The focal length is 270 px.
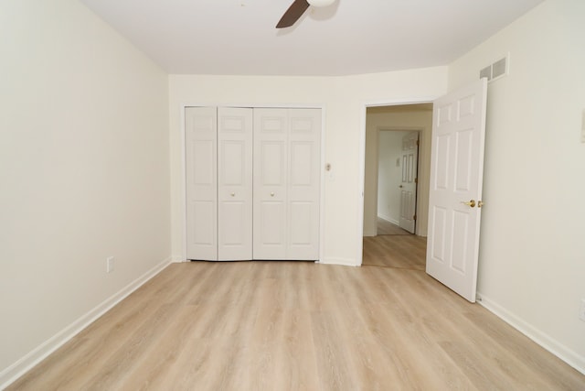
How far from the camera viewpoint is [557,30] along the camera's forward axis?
1870mm

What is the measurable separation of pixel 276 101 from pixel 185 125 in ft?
4.12

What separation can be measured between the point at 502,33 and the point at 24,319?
4.16 meters

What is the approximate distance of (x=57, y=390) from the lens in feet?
4.76

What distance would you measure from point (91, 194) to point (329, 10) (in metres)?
2.41

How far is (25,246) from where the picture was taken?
5.32 ft

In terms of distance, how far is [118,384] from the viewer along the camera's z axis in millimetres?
1499

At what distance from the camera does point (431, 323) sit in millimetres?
2158

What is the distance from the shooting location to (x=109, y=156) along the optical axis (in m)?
2.36

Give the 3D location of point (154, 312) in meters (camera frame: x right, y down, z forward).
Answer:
(-1.18, 1.01, 2.29)

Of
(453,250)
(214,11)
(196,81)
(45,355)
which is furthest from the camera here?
(196,81)

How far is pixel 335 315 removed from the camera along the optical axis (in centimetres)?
227

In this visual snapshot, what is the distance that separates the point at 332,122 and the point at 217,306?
8.42ft

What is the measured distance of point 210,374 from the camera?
1580 millimetres

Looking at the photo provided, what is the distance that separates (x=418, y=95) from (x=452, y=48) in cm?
60

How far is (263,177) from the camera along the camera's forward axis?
3590 mm

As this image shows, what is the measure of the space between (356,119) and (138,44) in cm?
256

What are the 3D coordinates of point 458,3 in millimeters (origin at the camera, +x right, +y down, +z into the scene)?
(1233, -1427, 1975)

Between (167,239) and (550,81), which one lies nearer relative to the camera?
(550,81)

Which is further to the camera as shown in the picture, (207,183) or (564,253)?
(207,183)

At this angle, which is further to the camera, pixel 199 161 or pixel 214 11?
pixel 199 161

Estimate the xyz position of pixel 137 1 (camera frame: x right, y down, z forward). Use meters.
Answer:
(-1.17, -1.46, 2.01)

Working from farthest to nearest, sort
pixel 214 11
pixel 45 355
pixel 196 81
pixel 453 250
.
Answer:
pixel 196 81 → pixel 453 250 → pixel 214 11 → pixel 45 355
